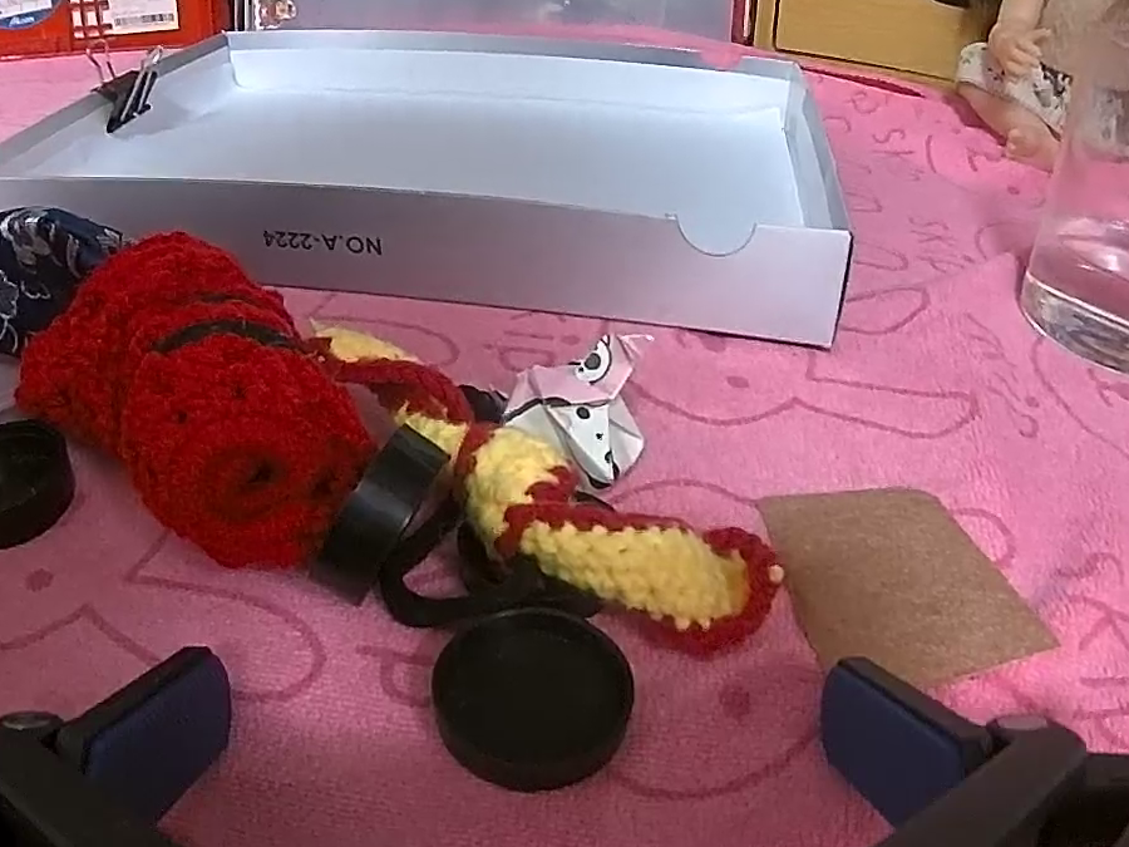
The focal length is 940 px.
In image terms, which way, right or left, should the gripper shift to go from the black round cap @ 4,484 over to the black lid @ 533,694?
right
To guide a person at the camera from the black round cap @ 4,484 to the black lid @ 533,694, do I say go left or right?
right
